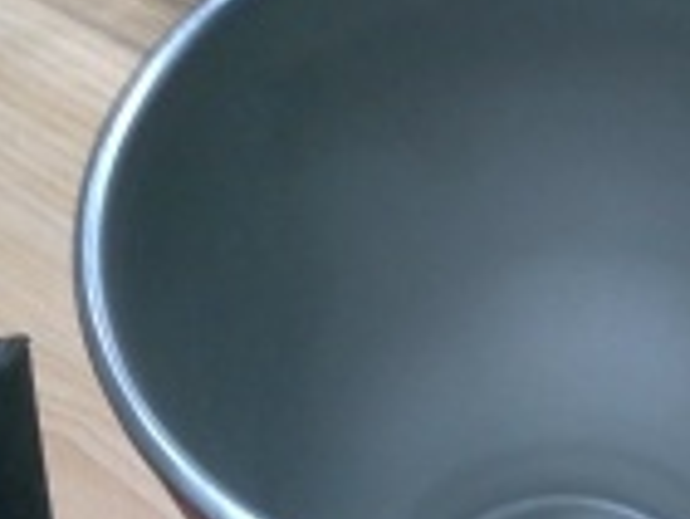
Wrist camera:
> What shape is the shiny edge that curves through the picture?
It is rounded, like part of a circle or oval.
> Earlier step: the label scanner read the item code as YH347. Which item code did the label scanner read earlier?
The label scanner read the item code YH347.
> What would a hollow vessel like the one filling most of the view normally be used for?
It is normally used for holding things, such as a drink or food.
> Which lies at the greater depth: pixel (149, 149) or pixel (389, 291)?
pixel (389, 291)
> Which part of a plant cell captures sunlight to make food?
The chloroplast
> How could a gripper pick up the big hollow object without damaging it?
Grip it gently by the rim or the outer wall, without squeezing too hard.
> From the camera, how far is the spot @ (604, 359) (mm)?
151 millimeters
